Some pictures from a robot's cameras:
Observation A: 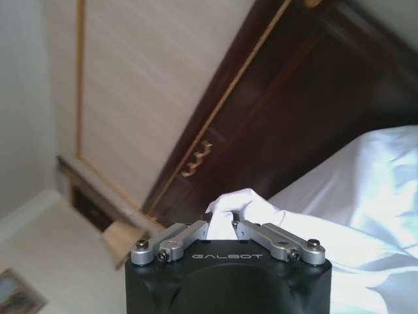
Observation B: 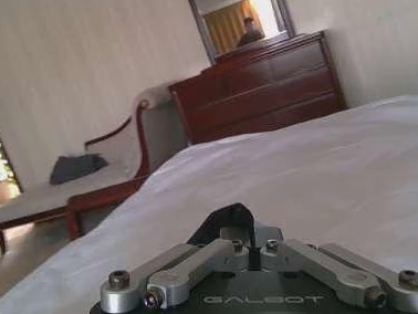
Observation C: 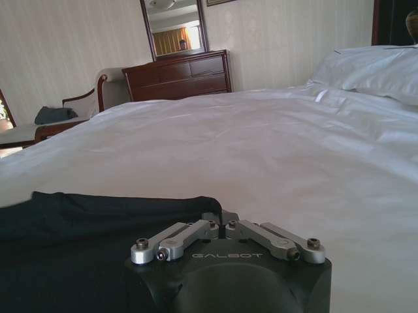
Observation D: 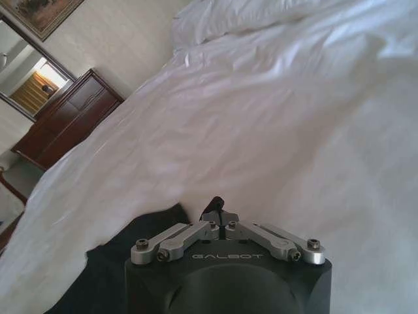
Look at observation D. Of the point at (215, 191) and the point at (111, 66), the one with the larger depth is the point at (111, 66).
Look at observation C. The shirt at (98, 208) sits 267 millimetres from the camera.
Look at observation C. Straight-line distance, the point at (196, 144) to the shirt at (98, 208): 257 millimetres.
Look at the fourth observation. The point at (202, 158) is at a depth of 392 millimetres.
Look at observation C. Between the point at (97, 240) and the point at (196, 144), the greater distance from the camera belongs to the point at (196, 144).
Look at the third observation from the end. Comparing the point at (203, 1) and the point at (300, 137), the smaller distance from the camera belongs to the point at (300, 137).
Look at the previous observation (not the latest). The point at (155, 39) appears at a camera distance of 2944 millimetres.
